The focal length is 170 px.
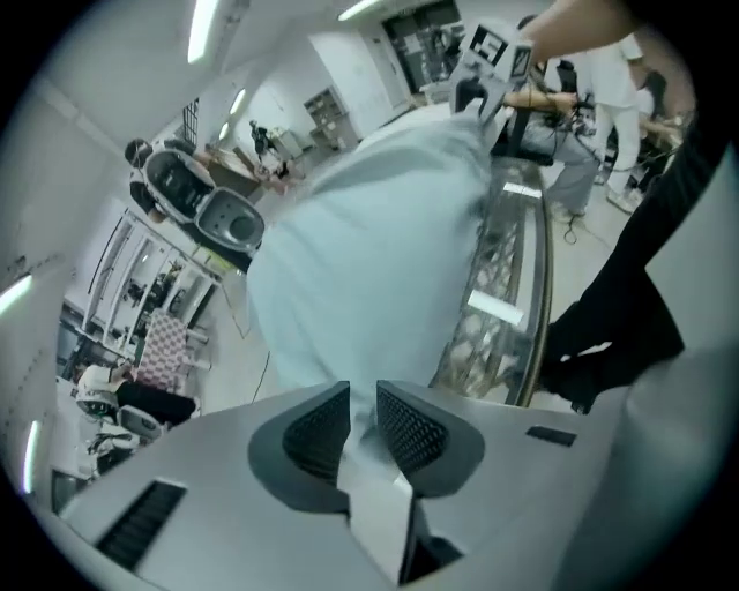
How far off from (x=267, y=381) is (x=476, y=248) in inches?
58.90

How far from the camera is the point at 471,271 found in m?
0.26

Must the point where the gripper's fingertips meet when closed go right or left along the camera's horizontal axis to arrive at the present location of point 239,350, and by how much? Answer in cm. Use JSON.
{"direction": "left", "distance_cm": 124.3}

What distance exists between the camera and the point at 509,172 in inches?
12.19

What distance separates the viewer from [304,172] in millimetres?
3262

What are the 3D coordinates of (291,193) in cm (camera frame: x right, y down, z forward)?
(-144.0, -200.3, 294.5)

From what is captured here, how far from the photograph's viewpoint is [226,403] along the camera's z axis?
119.1cm

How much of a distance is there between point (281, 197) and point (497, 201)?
3888mm

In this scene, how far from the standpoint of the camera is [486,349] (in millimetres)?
197

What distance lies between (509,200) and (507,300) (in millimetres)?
250

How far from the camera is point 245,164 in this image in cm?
356.2

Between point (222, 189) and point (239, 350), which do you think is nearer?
point (222, 189)

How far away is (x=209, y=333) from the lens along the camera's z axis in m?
1.88

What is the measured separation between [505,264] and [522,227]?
4.07 inches

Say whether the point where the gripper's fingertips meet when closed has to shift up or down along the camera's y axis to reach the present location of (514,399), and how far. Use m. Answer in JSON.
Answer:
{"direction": "down", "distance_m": 0.070}

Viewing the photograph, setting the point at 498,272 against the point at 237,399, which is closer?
the point at 498,272

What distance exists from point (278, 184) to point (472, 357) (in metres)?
4.03

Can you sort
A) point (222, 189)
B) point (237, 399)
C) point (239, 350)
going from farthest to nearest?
1. point (239, 350)
2. point (237, 399)
3. point (222, 189)

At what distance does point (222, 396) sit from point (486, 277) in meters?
2.12

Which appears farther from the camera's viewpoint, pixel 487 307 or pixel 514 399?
pixel 487 307

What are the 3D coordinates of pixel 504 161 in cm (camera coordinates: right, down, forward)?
(37.6, -37.0, 32.7)

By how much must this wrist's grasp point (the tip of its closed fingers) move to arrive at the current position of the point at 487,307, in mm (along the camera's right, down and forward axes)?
(169, -37, 113)

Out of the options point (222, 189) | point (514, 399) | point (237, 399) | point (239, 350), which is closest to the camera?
point (514, 399)

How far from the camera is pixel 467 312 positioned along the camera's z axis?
0.23 m

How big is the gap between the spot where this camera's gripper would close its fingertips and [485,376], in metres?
0.17

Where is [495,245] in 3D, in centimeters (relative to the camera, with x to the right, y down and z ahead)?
(23.1, -9.1, 26.1)

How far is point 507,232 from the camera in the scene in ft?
0.86
